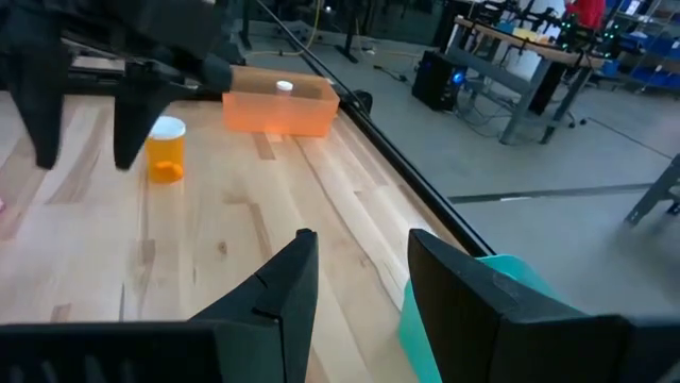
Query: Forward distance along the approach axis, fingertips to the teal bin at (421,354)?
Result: 104 millimeters along the approach axis.
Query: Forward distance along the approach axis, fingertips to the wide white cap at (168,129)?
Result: 289 millimeters along the approach axis.
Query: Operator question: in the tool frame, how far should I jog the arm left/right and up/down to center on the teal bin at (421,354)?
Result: The gripper should go 53 millimeters to the right and 155 millimeters down.
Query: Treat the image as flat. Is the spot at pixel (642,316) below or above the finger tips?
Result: The spot at pixel (642,316) appears below the finger tips in the image.
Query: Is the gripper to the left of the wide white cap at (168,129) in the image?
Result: No.
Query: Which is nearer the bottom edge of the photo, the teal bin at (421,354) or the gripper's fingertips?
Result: The teal bin at (421,354) is closer to the bottom edge than the gripper's fingertips.
